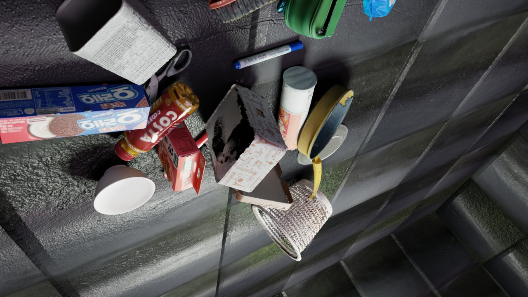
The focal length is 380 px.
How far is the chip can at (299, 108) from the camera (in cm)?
86.2
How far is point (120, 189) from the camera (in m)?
0.726
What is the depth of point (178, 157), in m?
0.710
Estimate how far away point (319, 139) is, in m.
0.936
